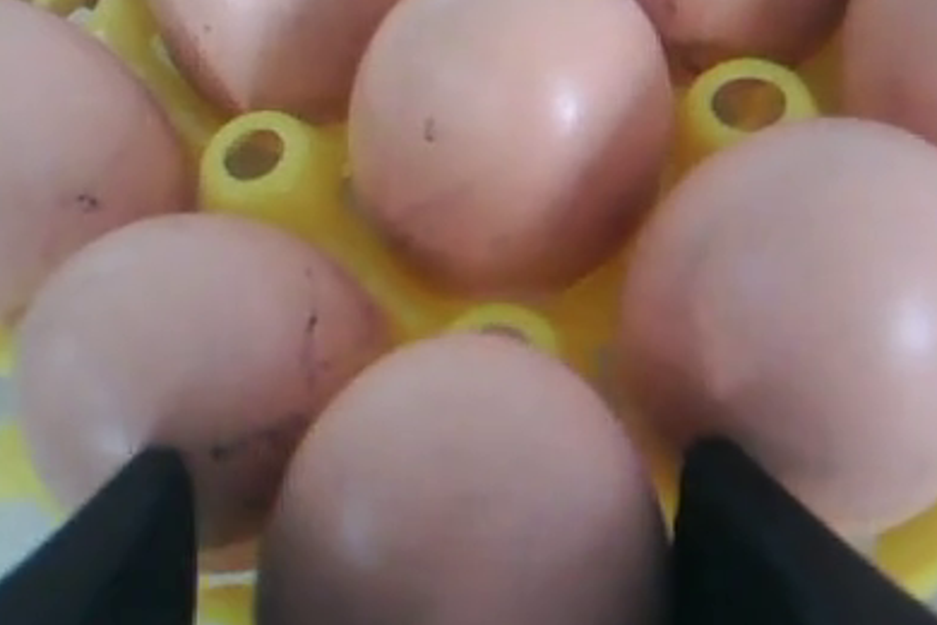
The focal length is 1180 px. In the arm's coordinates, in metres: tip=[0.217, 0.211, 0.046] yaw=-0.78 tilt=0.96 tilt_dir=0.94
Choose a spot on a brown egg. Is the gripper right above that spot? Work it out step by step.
Brown egg: at (464, 563)
Spot straight below the gripper: (430, 526)
Offset right in the picture ~ 0.006 m
Offset up in the picture ~ -0.009 m
Picture right, in the arm's axes = (cos(yaw), sin(yaw)) = (cos(-0.78), sin(-0.78)) = (0.711, -0.703)
Picture up, in the arm's axes = (-sin(yaw), cos(yaw)) = (0.703, 0.711)
Move = offset right * picture right + offset up * picture up = 0.006 * (0.711, -0.703) + (-0.009) * (0.703, 0.711) = (-0.002, -0.011) m
Goal = tip + move = (0.217, 0.211) + (-0.002, -0.011) = (0.215, 0.200) m
Length of the move = sqrt((-0.002)**2 + (-0.011)**2) = 0.011 m
Lined up (within 0.02 m)? 0.011 < 0.02, so yes
